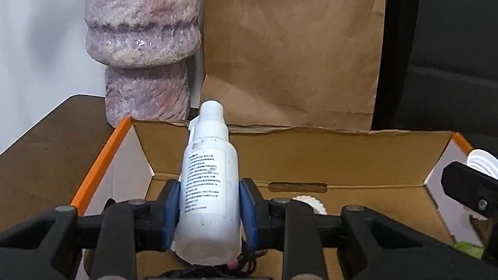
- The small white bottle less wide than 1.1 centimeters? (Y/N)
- N.
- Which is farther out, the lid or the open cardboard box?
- The open cardboard box.
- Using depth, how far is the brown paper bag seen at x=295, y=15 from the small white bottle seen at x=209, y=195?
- 25.8 centimeters.
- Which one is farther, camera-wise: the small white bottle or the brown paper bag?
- The brown paper bag.
